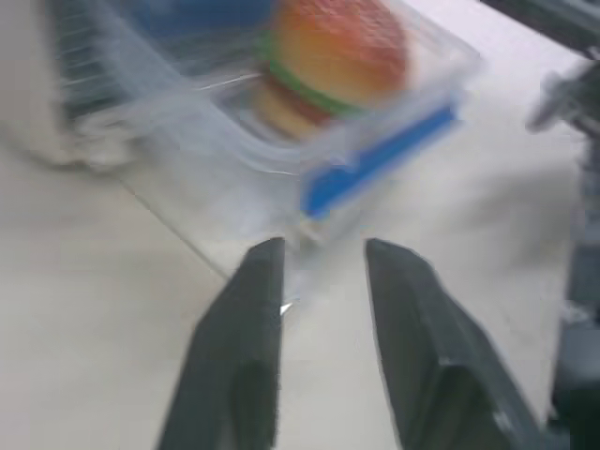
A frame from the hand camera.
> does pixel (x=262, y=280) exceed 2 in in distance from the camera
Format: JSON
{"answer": true}
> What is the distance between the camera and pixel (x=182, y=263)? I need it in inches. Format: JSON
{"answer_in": 8.1}
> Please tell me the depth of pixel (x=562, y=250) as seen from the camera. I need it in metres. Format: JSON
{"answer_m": 0.293}
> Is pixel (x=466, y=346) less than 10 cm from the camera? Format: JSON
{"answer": true}
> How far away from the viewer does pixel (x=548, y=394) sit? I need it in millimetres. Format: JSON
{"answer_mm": 222}
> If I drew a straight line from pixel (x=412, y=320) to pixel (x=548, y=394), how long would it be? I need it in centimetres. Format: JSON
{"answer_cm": 22.1}
